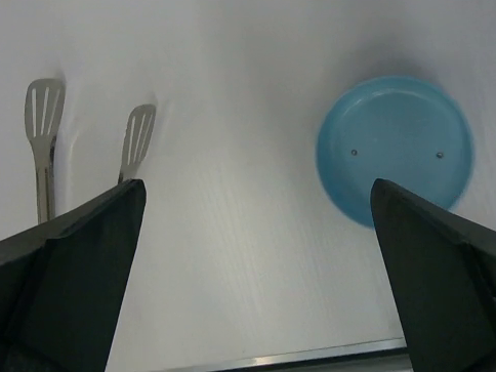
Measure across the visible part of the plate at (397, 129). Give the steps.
Physical span ≈ 11.2 cm
Edges: (316, 166), (469, 129)
Apparent span = sqrt((469 - 316)^2 + (166 - 129)^2) = 157 px
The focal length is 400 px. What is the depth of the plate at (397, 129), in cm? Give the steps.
Distance = focal length * physical span / apparent span = 400 * 11.2 / 157 = 28.5 cm
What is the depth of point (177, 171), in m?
0.36
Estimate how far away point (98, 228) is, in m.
0.11
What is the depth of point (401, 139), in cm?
30.9
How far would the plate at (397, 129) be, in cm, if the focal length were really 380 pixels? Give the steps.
Distance = focal length * physical span / apparent span = 380 * 11.2 / 157 = 27.1 cm
